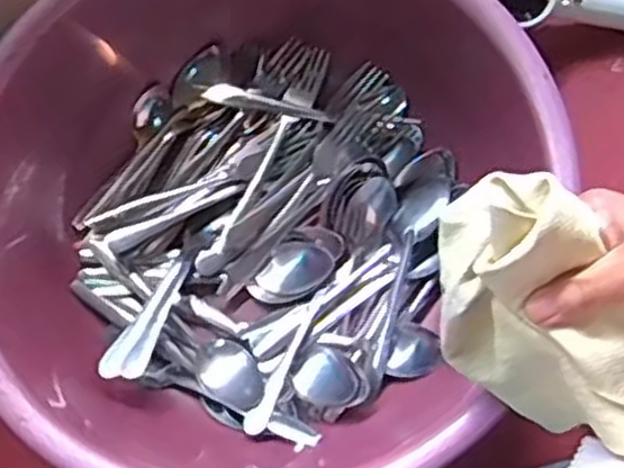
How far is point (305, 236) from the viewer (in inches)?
24.74

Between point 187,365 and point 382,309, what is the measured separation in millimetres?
146

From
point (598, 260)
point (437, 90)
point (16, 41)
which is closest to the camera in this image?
point (598, 260)

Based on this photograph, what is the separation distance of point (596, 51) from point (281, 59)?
256 millimetres

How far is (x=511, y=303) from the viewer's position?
42.8cm

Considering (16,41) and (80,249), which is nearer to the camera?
(16,41)

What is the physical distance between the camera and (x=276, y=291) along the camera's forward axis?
622 mm

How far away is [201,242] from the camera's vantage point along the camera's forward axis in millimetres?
638

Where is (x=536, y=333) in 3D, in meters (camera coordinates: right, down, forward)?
(0.113, 0.049, 0.428)

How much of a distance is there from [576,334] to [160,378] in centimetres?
31.2

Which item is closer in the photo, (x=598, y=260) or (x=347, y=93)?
(x=598, y=260)

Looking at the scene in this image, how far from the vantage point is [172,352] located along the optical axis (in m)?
0.622

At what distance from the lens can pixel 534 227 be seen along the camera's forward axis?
15.53 inches

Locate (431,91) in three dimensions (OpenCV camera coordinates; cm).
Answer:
(10.2, -12.1, 71.6)

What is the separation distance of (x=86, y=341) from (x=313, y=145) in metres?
0.220

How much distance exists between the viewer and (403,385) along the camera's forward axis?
0.598 metres

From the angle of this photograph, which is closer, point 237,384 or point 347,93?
point 237,384

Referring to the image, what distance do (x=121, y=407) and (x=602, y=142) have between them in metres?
0.409

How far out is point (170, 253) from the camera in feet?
2.106

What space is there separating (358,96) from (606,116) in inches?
7.80

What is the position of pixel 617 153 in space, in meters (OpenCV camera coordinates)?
(0.239, -0.063, 0.658)

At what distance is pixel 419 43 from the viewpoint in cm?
70.4

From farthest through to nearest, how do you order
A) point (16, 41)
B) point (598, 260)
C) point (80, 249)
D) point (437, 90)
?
point (437, 90) → point (80, 249) → point (16, 41) → point (598, 260)
